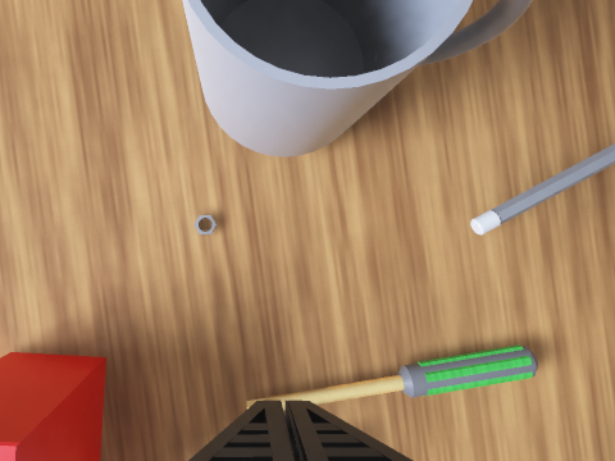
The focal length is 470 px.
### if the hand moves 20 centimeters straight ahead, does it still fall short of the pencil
no

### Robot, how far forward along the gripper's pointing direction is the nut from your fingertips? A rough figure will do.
about 12 centimeters

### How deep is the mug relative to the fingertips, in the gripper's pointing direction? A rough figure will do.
about 12 centimeters

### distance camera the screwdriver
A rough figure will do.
about 22 centimeters

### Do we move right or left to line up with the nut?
left

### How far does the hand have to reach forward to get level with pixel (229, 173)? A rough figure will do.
about 13 centimeters

